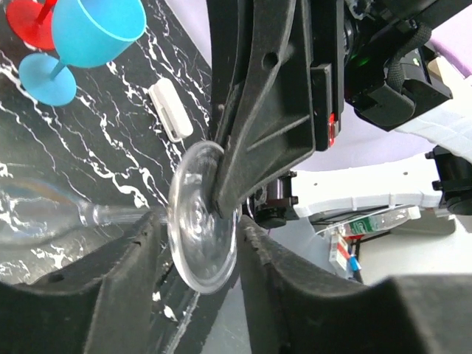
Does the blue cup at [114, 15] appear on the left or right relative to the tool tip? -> Left
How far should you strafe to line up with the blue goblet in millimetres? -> Left by 94 mm
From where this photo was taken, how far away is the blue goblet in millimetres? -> Approximately 295 mm
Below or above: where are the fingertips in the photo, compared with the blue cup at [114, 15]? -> Below
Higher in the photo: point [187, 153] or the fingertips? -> Point [187, 153]
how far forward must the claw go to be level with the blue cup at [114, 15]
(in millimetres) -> Approximately 289 mm
